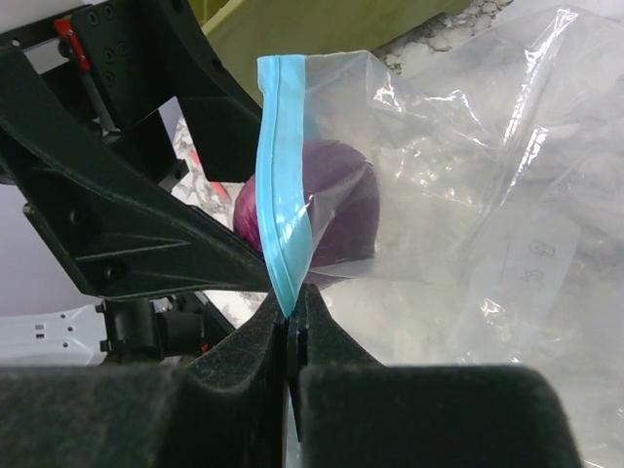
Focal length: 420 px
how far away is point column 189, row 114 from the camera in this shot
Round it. The depth of point column 189, row 114 is 0.22 m.
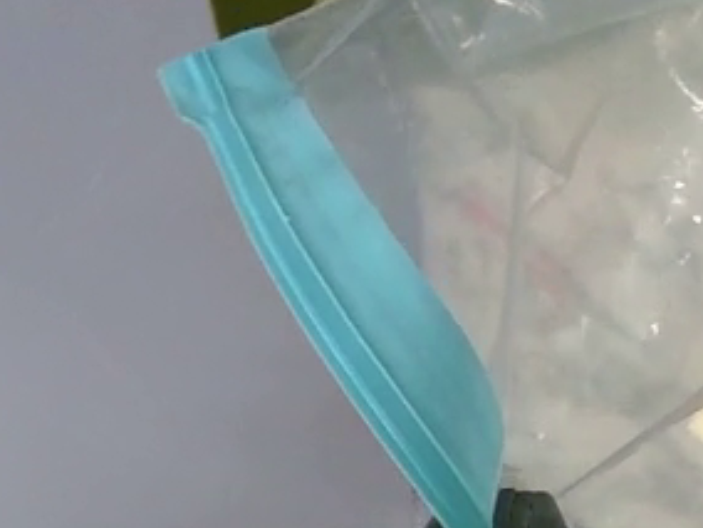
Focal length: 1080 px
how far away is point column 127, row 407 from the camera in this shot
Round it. The depth of point column 127, row 407 is 0.79 m.
